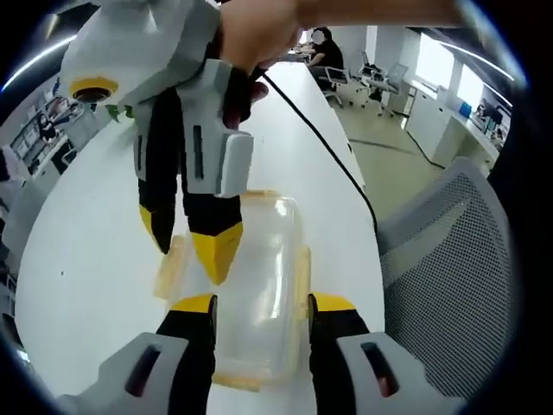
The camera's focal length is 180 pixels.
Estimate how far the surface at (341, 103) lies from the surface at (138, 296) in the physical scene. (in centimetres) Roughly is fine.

308 cm.

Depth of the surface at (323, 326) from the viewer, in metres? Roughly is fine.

0.07 m.

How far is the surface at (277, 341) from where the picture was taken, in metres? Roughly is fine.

0.16 m.

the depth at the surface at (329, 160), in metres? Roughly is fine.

0.33 m.

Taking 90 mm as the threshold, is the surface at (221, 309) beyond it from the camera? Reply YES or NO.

YES.

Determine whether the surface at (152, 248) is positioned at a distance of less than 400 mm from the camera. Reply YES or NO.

YES.

